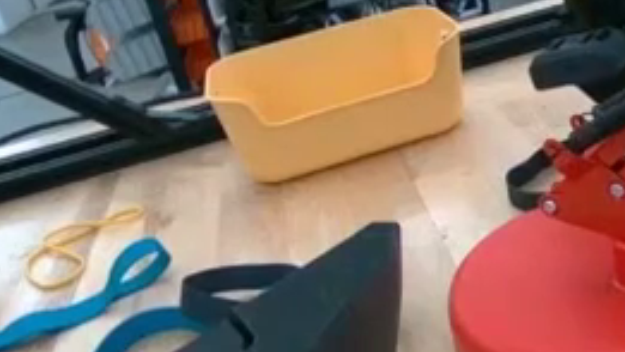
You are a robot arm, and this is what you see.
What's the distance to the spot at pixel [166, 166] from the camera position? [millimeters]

About 738 mm.

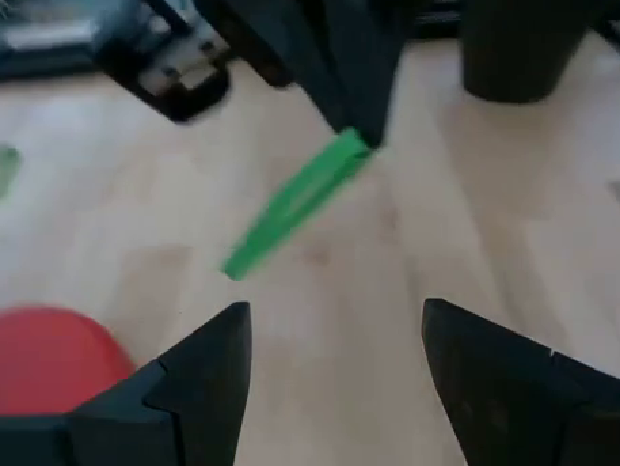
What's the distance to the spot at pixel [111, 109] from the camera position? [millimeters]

About 444 mm.

